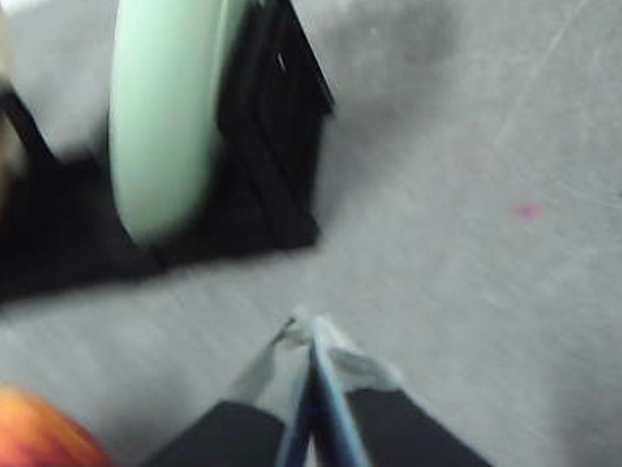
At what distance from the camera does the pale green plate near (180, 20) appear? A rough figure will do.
approx. 0.24 m
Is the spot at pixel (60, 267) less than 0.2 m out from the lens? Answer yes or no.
no
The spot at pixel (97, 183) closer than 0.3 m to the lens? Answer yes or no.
no
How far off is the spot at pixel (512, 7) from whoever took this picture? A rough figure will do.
approx. 0.41 m
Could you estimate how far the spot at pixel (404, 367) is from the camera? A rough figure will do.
approx. 0.27 m
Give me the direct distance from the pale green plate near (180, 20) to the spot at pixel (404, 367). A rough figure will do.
approx. 0.14 m
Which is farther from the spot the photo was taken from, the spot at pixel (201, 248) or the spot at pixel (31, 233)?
the spot at pixel (31, 233)
